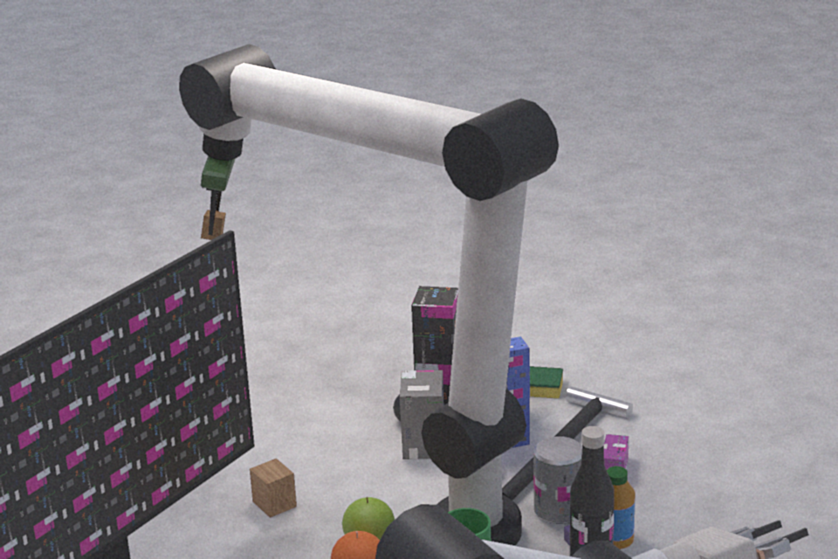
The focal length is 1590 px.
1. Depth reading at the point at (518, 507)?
About 233 cm from the camera.
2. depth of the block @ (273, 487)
237 cm.
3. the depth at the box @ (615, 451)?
Estimated at 244 cm.
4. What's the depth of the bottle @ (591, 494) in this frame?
I'd say 215 cm.
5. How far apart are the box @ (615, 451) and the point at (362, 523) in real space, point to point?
Roughly 43 cm in a straight line.
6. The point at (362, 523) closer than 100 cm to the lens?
no
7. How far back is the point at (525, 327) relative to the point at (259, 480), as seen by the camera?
51 cm farther.
